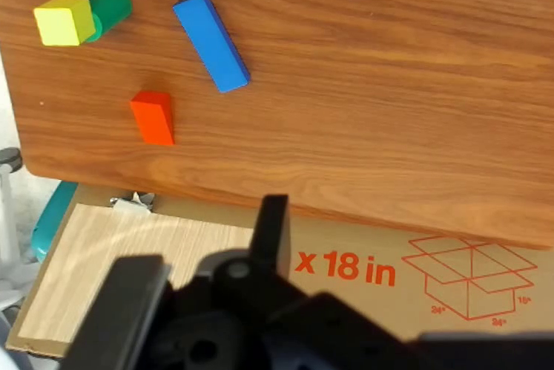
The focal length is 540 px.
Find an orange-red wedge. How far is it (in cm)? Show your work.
Location: (154, 117)
Edges: (135, 120), (172, 117)
Apparent size = √((172 - 135)² + (120 - 117)²) = 37 px
True size ≈ 3.8 cm
Distance = focal length × true size / apparent size = 540 × 3.8 / 37 = 55.5 cm
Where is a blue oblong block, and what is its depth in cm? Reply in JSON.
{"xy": [212, 42], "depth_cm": 49.3}
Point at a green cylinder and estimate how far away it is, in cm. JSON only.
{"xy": [112, 9], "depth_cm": 46.8}
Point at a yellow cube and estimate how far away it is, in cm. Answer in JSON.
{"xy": [64, 22], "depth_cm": 42.2}
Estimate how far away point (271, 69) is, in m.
0.52
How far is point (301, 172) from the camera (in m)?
0.58
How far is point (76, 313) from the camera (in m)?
0.58
